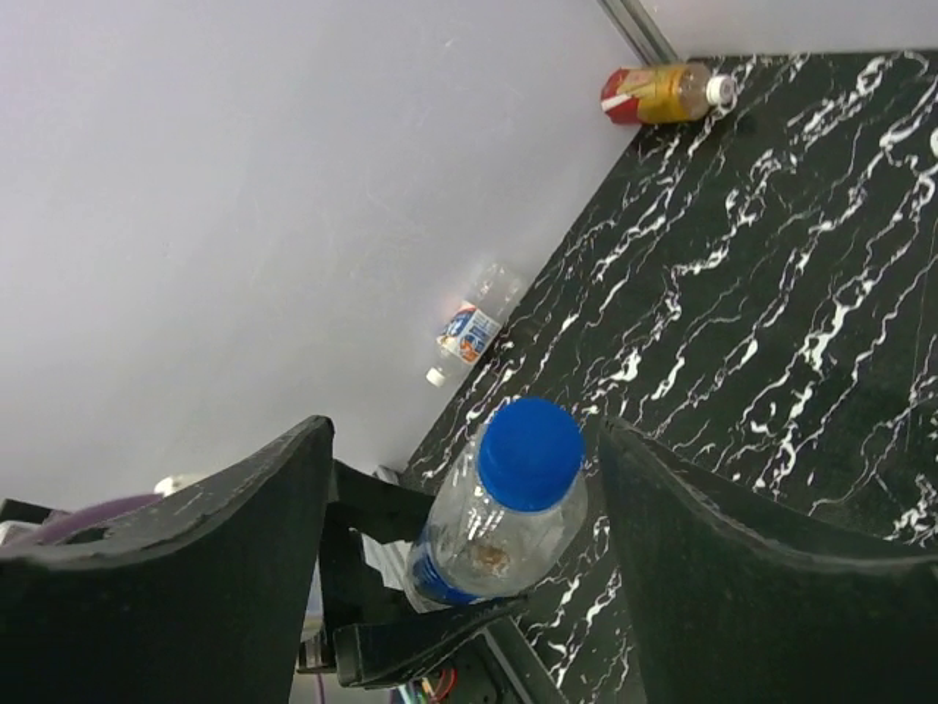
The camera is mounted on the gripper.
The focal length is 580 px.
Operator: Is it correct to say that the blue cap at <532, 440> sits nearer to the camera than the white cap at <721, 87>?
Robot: Yes.
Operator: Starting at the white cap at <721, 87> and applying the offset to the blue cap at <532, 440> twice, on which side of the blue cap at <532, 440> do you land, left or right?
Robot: Left.
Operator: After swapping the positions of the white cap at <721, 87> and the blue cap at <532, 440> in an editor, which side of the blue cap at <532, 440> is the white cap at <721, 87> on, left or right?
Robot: Left.
